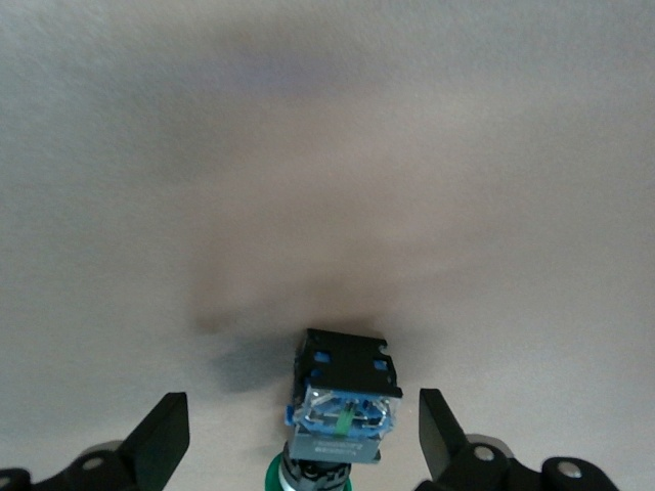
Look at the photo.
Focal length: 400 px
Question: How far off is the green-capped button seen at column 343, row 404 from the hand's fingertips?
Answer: From the end effector fingertips to the green-capped button seen at column 343, row 404 it is 1.4 inches.

